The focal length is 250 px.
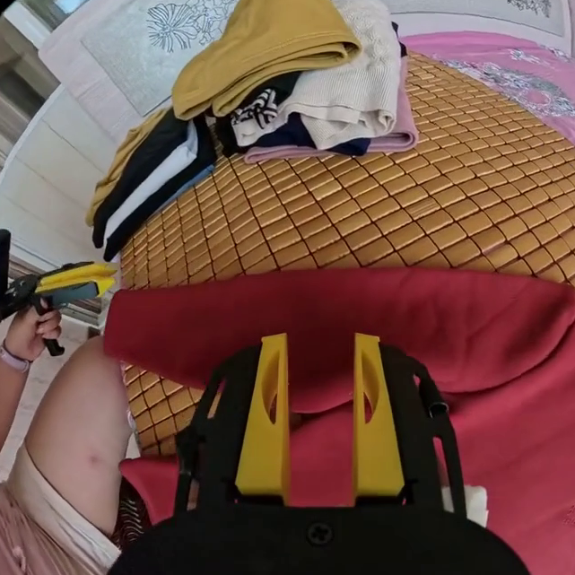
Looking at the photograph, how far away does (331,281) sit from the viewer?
0.866 feet

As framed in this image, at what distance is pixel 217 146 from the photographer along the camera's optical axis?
51.8 centimetres

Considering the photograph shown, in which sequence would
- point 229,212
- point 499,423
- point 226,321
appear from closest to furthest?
point 499,423 → point 226,321 → point 229,212

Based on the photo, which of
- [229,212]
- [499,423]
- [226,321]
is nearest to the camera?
[499,423]

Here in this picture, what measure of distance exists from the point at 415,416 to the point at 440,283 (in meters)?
0.204

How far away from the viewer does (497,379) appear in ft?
0.548

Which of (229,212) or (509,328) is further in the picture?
(229,212)

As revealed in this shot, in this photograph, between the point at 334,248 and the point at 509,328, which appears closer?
the point at 509,328

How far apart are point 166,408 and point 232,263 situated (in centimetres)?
22.8

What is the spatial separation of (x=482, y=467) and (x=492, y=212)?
314 millimetres

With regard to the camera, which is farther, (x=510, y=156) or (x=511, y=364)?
(x=510, y=156)

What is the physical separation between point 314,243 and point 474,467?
31.5 centimetres

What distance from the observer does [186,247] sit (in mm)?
426

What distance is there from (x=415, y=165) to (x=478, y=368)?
0.305 metres

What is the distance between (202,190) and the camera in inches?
18.94

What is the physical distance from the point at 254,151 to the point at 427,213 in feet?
0.989

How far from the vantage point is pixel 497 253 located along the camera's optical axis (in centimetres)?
24.1

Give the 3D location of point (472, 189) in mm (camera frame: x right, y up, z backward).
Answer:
(253, 152, -287)

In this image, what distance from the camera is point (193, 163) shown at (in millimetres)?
478

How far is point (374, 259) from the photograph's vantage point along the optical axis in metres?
0.292

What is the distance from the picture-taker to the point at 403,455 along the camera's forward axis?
0.054m

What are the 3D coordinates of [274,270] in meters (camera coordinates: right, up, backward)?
(-0.018, 0.023, -0.335)

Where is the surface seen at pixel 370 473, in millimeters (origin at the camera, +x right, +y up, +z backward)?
(21, -48, -51)
